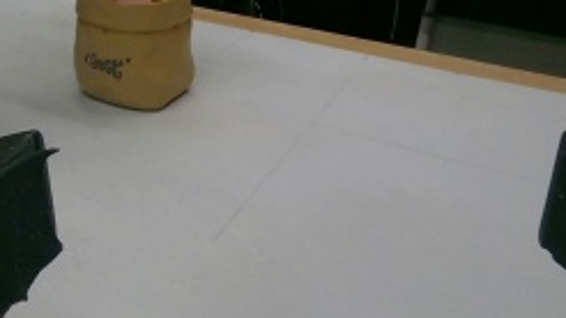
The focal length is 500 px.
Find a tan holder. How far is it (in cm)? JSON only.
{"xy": [132, 56], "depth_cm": 32.3}
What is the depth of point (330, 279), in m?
0.219
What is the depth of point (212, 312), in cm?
20.1
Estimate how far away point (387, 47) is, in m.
0.540
